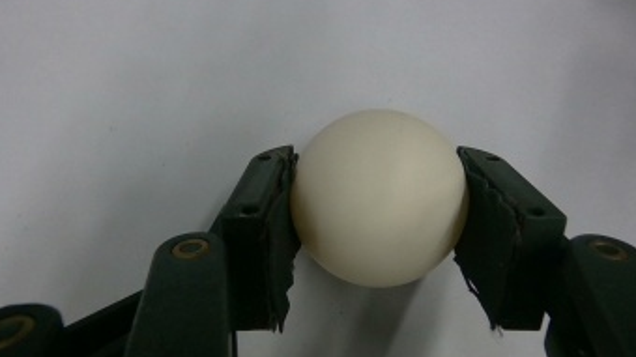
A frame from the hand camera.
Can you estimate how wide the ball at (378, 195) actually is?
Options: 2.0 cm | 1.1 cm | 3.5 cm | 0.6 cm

3.5 cm

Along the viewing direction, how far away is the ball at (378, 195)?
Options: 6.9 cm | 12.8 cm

6.9 cm

